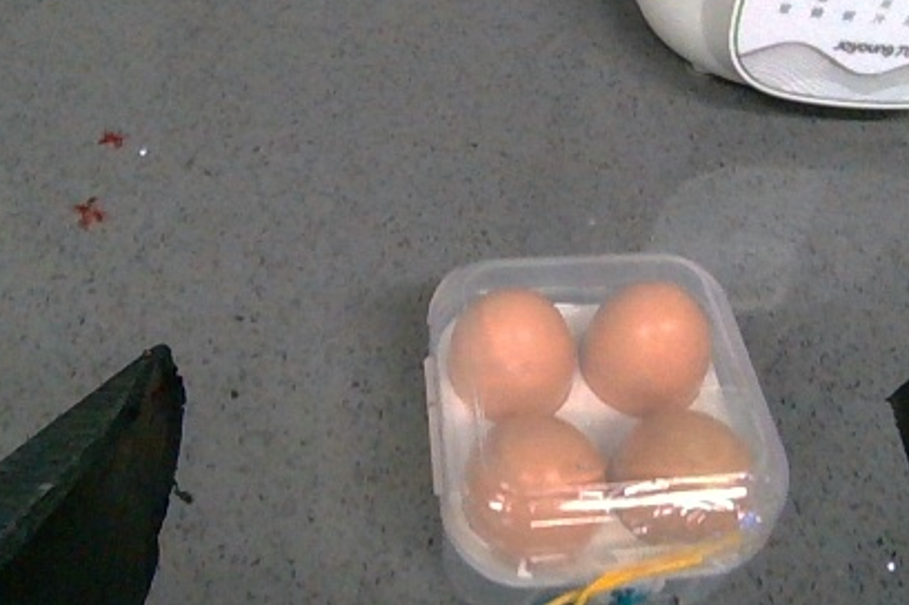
Q1. Are your fingers closer to the box at (x=532, y=530) or the egg at (x=650, y=336)?
A1. The box

